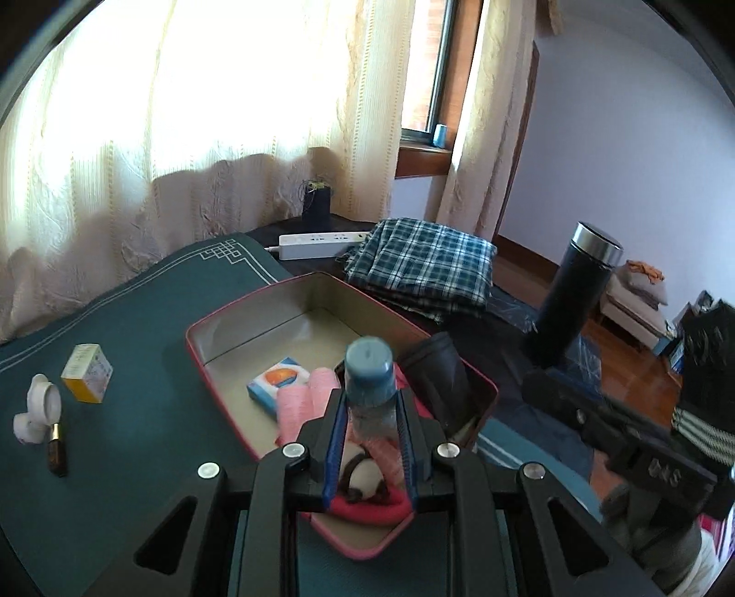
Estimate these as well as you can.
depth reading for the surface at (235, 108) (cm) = 34.5
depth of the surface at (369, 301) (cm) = 29.8
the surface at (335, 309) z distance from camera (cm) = 34.8
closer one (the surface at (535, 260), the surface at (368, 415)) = surface at (368, 415)
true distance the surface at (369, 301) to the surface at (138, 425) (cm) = 28.1
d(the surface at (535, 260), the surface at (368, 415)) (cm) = 279.9
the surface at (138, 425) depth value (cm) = 19.5
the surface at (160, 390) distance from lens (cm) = 23.2
